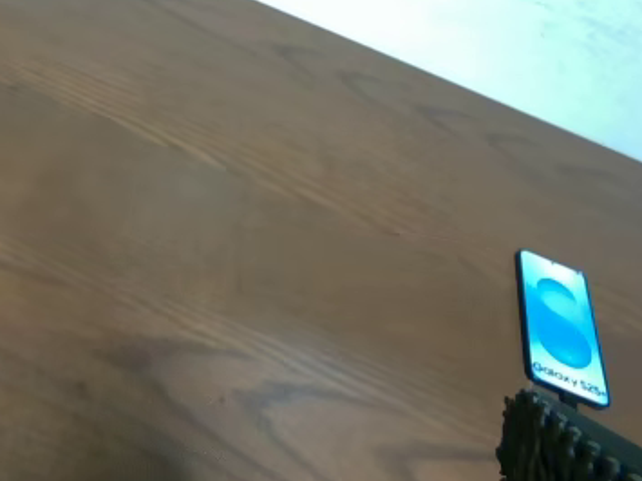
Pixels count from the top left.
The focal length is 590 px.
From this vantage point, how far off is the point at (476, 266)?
602 millimetres.
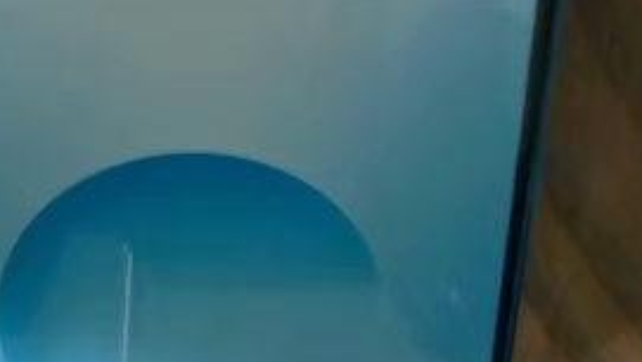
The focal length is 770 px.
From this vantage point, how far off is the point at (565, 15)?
89 millimetres.
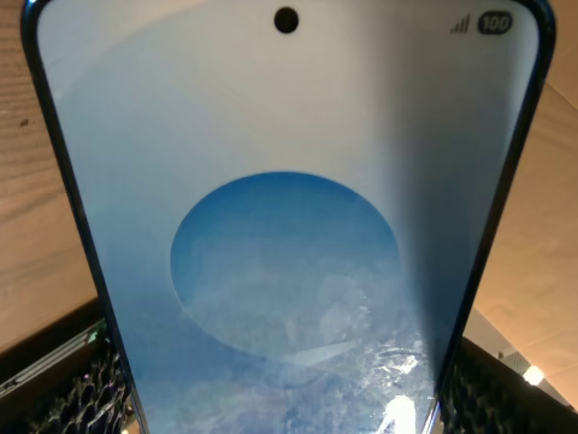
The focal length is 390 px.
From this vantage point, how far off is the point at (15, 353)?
320 millimetres.
